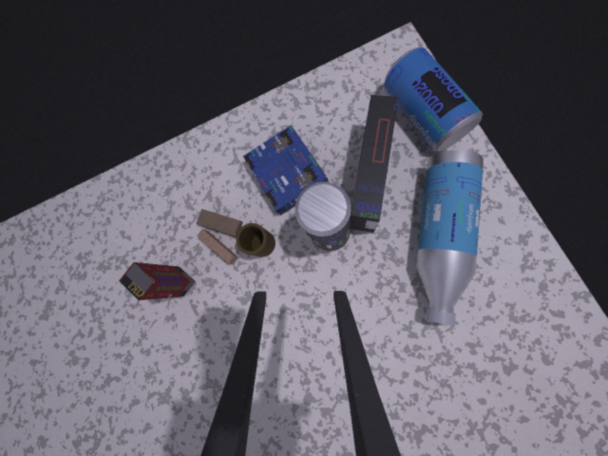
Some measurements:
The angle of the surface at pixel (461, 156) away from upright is 85 degrees.
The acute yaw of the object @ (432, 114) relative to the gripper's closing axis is 60 degrees.
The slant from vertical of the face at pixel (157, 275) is 0 degrees.
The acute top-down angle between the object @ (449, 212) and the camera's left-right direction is 80 degrees.
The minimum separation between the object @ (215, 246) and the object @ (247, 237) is 2.0 cm.
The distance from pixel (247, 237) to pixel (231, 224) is 3.7 cm.
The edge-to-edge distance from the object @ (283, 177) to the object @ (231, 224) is 5.2 cm.
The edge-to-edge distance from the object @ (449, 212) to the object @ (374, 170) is 5.1 cm.
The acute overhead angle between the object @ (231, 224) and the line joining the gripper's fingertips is 18 degrees.
